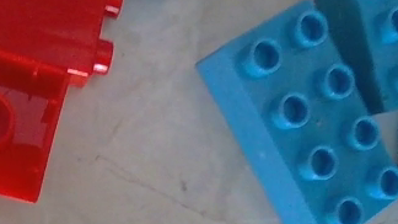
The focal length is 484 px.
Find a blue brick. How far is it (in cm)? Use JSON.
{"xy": [307, 122], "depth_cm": 13.1}
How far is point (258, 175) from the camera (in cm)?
14.8
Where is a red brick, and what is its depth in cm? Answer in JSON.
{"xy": [5, 24], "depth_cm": 11.5}
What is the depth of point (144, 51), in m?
0.14
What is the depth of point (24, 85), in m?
0.11
